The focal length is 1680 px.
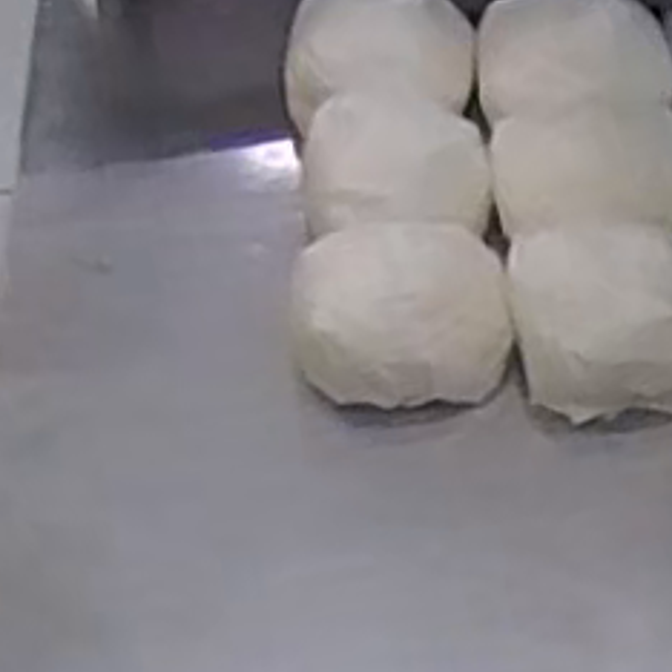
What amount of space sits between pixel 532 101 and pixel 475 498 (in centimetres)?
19.7

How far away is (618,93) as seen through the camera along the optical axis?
30.72 inches

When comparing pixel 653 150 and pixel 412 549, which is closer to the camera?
pixel 412 549

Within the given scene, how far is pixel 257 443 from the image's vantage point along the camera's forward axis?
2.439 feet

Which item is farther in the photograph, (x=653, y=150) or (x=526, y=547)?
(x=653, y=150)

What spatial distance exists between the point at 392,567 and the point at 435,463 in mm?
55

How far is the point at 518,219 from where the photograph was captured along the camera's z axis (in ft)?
2.540

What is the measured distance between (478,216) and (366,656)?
0.698 ft

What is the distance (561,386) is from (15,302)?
0.936ft

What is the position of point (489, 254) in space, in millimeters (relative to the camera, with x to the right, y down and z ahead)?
(69, -37, 758)

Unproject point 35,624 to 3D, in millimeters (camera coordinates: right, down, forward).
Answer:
(-126, 121, 711)

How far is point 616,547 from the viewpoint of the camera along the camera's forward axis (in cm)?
70.8

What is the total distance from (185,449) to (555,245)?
0.612ft

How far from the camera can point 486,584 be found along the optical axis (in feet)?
2.271

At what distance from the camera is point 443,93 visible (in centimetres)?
80.9

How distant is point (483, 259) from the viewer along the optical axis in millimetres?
757

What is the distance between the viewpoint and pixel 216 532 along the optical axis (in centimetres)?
71.5

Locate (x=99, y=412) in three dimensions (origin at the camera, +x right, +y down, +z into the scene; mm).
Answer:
(-109, 35, 777)

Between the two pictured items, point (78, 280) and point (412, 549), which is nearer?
point (412, 549)

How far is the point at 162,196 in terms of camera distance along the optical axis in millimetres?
856

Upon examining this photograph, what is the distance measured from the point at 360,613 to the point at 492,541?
0.064 m
